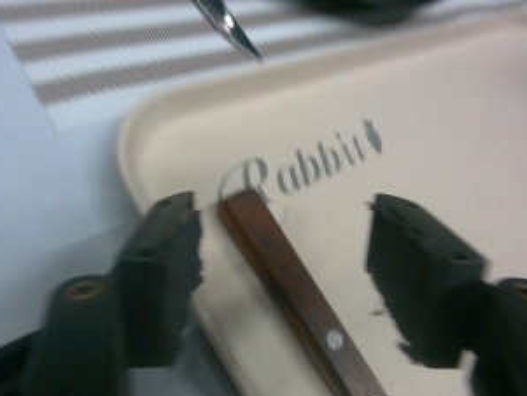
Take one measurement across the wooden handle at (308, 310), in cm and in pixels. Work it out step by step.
Actual span ≈ 1.5 cm
Edges: (289, 323), (325, 300)
Apparent span = √((325 - 289)² + (323 - 300)²) = 43 px
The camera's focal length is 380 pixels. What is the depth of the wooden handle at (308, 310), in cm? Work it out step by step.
Distance = focal length × actual span / apparent span = 380 × 1.5 / 43 = 13.3 cm
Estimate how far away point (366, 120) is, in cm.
19.7
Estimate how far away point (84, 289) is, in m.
0.069
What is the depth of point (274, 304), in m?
0.135
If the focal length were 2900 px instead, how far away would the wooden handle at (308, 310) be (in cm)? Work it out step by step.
Distance = focal length × actual span / apparent span = 2900 × 1.5 / 43 = 101.2 cm
